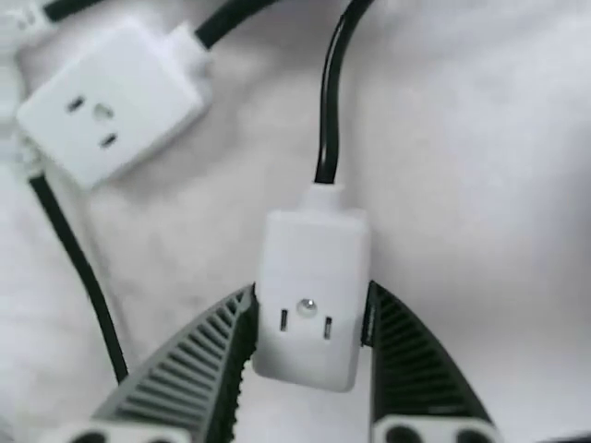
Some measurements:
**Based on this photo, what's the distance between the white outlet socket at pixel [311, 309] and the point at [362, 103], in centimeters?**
6.2cm

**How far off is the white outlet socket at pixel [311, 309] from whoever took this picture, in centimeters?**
11.3cm

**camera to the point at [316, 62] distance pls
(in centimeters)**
12.0cm

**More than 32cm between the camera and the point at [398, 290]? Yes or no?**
no

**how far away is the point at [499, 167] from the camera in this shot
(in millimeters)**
137mm

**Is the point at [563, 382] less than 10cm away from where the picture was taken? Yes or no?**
no

